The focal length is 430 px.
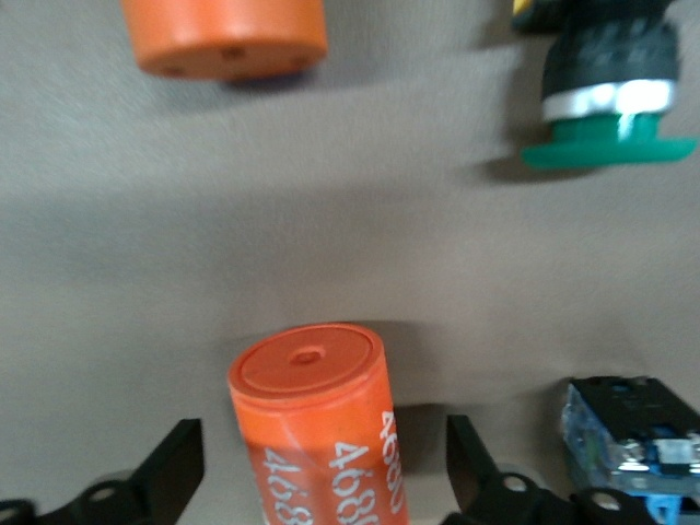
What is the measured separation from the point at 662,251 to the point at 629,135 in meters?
0.054

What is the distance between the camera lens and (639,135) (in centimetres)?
9.7

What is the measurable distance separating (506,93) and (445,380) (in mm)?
94

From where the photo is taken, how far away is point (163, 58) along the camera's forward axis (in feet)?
0.298

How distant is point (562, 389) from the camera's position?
147mm

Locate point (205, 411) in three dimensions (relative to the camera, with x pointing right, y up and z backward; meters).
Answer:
(-0.055, -0.053, -0.156)

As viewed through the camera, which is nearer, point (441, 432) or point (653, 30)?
point (653, 30)

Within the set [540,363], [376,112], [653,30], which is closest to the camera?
[653,30]

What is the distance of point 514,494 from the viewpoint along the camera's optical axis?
10.1cm

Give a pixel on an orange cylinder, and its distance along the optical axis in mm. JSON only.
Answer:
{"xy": [323, 432], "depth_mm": 106}

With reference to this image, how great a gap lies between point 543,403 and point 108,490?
135 millimetres

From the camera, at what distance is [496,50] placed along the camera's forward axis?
118 millimetres

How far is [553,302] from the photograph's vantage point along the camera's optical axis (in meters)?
0.138

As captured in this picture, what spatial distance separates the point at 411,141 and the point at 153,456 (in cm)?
11.9

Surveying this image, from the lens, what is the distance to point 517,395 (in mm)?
148

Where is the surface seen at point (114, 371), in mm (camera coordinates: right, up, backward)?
(-87, -38, -153)

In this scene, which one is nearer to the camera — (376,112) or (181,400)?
(376,112)

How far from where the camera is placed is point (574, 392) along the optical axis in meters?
0.142
